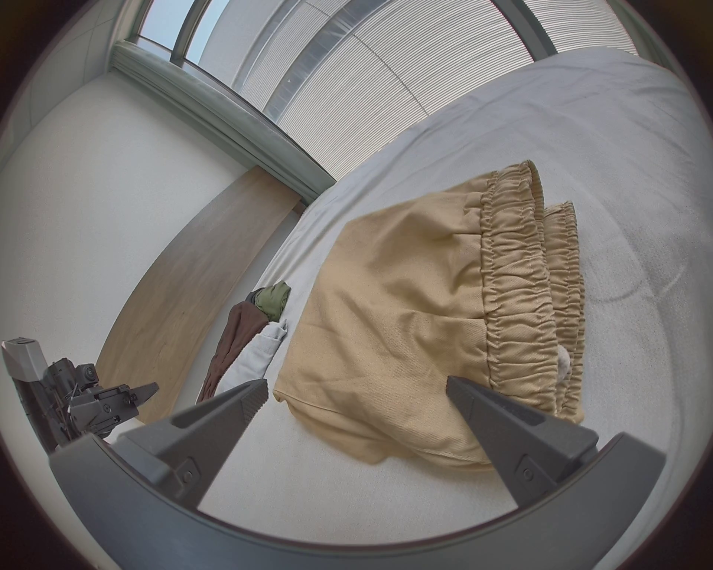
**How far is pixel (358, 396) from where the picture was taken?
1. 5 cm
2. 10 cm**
2

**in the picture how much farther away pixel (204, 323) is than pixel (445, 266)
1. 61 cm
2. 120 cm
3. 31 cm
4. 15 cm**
1

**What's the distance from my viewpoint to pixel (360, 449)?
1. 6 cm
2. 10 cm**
2

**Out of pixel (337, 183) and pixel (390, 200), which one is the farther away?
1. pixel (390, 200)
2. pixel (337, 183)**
2

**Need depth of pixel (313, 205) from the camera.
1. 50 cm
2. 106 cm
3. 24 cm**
2

